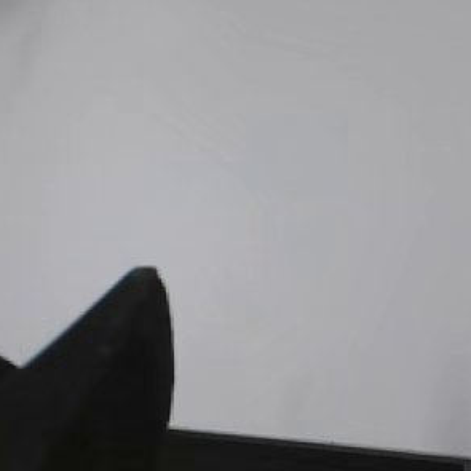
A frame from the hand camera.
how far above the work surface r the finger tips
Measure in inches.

8 inches.

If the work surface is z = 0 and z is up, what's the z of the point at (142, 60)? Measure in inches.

0 inches.

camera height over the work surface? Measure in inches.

12 inches.

